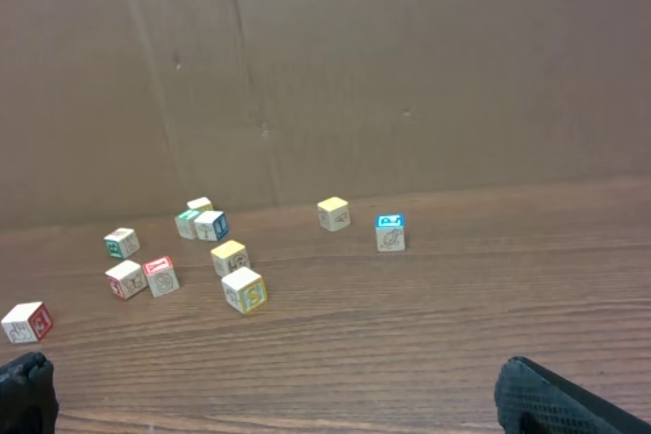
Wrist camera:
What's the grasp width for the letter cube located at (243, 283) (inches)?
~1.5 inches
what is distance of the numbered cube located at (27, 321) to the camera
Report lengths in inches.
~17.4 inches
Please estimate how far the numbered cube located at (27, 321) lies from the letter cube located at (243, 283). Report lengths in inches.
~8.8 inches
